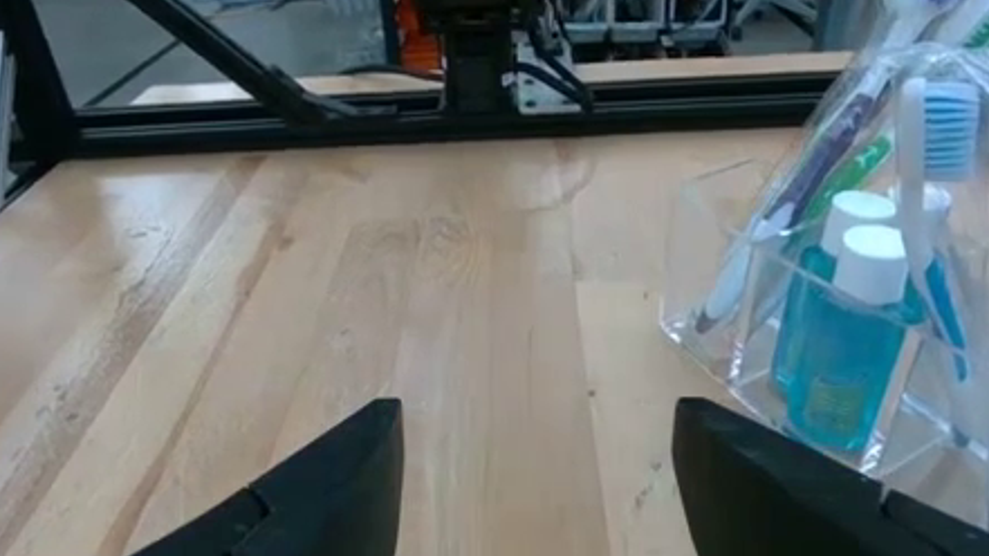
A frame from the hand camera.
How far forward, along the gripper's axis, is the holder at [871, 380] from the tips of the jaws (inches)?
6.0 inches
Whether the holder at [871, 380] is to the gripper's right. True or false?
true
